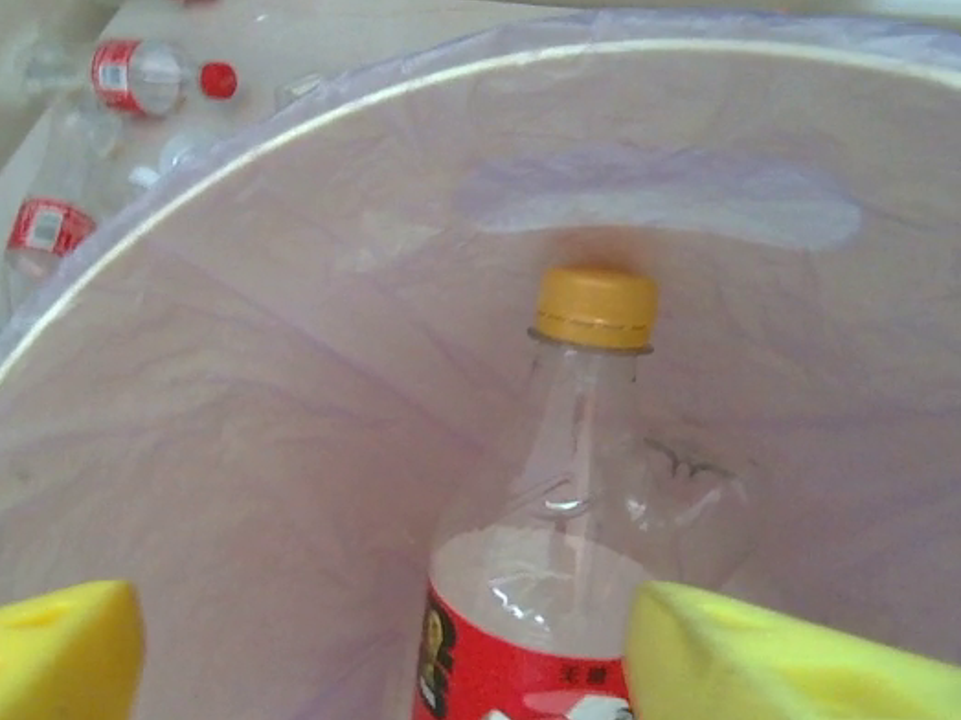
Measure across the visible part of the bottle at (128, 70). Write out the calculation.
True size ~ 6.0 cm
Opposite edges: (128, 39), (128, 112)
Apparent size = 112 - 39 = 73 px
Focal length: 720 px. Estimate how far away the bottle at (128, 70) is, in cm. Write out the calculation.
Distance from the camera = focal length * true size / apparent size = 720 * 6.0 / 73 = 59.2 cm
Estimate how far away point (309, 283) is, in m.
0.199
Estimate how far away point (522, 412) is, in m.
0.204
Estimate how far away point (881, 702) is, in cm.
6.8
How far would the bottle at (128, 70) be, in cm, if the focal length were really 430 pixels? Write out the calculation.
Distance from the camera = focal length * true size / apparent size = 430 * 6.0 / 73 = 35.3 cm
